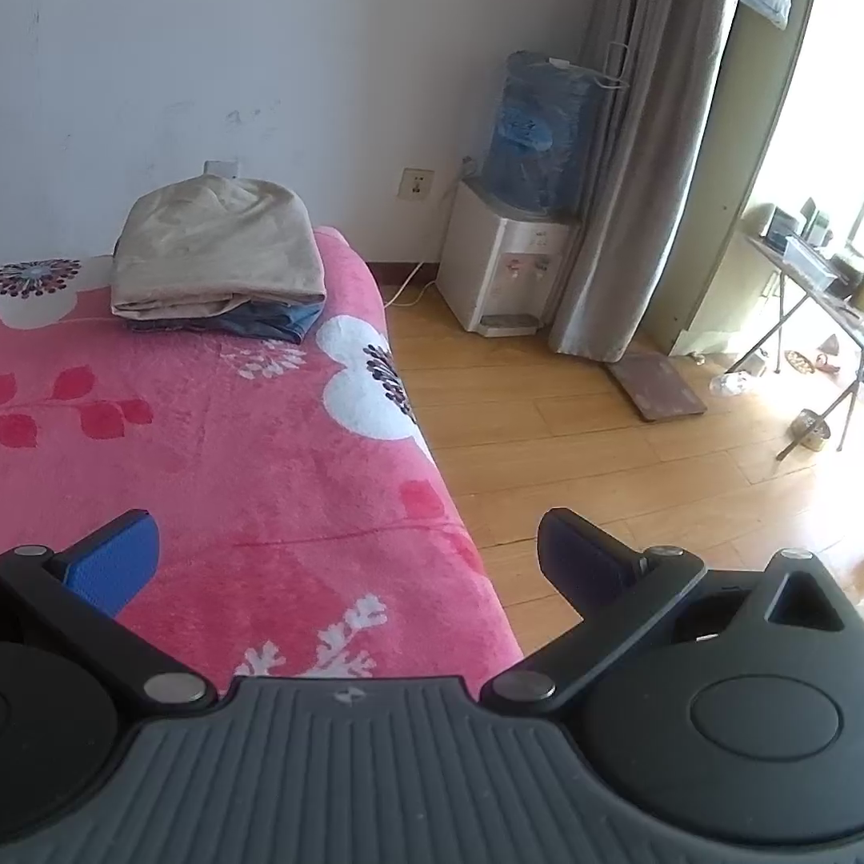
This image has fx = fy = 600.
[request] Is the beige garment at (206, 244) small enough across to fit a 10 centimeters opening?
[reply] No
[request] What is the distance between the camera and the pink blanket at (317, 548) in cm? A rough figure will do. Reply in plain English.
[reply] I'd say 46 centimeters.
[request] How far is the beige garment at (206, 244) from where the picture was taken in cm? A rough figure will do. Reply in plain English.
[reply] The depth is 62 centimeters.
